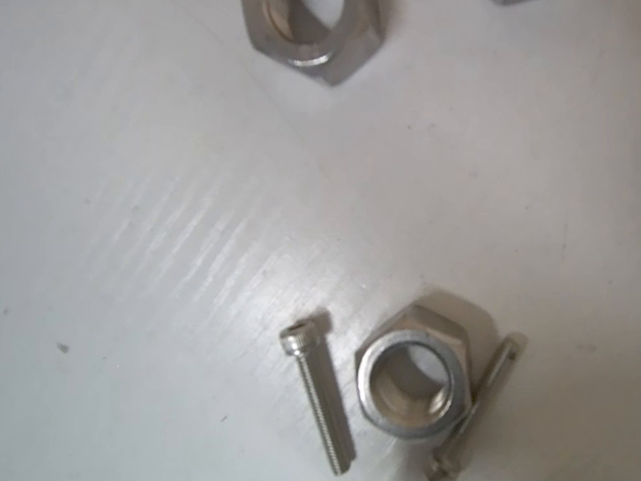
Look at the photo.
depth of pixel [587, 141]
Depth: 3.2 inches.
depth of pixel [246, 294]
Depth: 4.4 inches.
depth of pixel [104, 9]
Depth: 4.5 inches.
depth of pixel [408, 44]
Depth: 3.6 inches.
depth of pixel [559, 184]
Depth: 3.3 inches.
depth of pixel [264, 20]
Depth: 3.6 inches.
